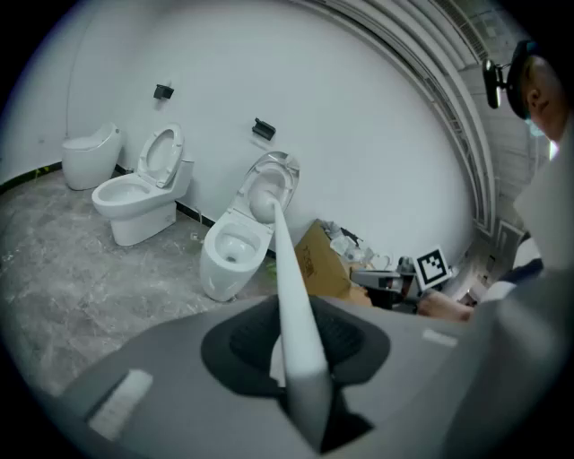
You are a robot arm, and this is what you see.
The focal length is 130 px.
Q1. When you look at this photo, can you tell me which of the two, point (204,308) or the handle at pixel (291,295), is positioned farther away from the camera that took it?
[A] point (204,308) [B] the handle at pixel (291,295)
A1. [A]

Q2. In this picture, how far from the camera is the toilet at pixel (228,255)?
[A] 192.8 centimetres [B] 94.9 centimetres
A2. [B]

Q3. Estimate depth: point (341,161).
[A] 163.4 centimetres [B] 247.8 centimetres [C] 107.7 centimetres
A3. [C]

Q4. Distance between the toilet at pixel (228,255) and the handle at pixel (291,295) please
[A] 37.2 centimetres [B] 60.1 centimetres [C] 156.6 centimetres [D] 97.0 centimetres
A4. [D]

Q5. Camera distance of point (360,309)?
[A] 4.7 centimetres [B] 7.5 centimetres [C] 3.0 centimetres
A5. [B]

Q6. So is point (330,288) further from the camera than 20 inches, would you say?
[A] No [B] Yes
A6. [B]

